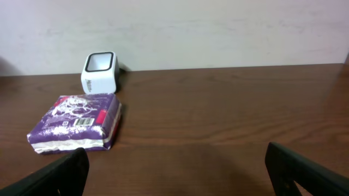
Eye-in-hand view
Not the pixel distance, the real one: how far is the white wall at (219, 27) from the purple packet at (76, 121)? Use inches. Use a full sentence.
Measured in 3D, the distance from the white wall at (219, 27) to the purple packet at (76, 121) is 18.4 in.
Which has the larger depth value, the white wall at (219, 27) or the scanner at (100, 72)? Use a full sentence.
Between the white wall at (219, 27) and the scanner at (100, 72), the greater distance from the camera belongs to the white wall.
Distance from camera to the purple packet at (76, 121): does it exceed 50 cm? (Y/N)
N
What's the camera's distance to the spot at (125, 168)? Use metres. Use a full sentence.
From where the picture was taken, the spot at (125, 168) is about 0.281 m away.
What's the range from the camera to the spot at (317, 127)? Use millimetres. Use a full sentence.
Along the camera's viewing axis, the spot at (317, 127) is 337 mm out.
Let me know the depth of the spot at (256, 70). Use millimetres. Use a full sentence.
The depth of the spot at (256, 70) is 577 mm.
